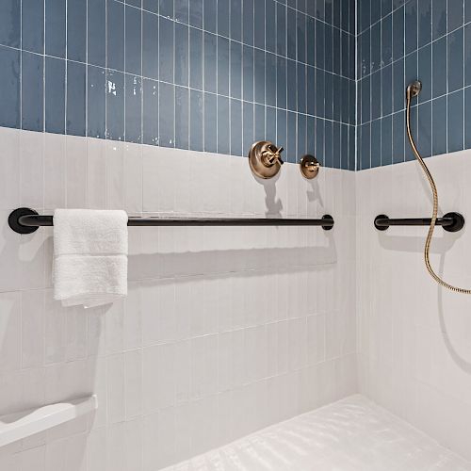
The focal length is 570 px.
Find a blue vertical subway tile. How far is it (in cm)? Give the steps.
Location: (32, 91)
Endpoints: (32, 54), (32, 130)
Size in the image = 130 - 54 = 76 px
Real size ≈ 25.3 cm
Depth = focal length * real size / size in the image = 570 * 25.3 / 76 = 189.8 cm
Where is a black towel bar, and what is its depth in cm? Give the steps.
Location: (37, 219)
Endpoints: (8, 219), (333, 222)
Size in the image = sqrt((333 - 8)^2 + (222 - 219)^2) = 325 px
Real size ≈ 105.8 cm
Depth = focal length * real size / size in the image = 570 * 105.8 / 325 = 185.6 cm
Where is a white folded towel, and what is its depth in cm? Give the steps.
Location: (89, 256)
Endpoints: (88, 306), (90, 210)
Size in the image = sqrt((90 - 88)^2 + (306 - 210)^2) = 96 px
Real size ≈ 31.4 cm
Depth = focal length * real size / size in the image = 570 * 31.4 / 96 = 186.4 cm
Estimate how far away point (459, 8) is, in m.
2.219
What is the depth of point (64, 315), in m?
1.947
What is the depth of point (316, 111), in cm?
255.1
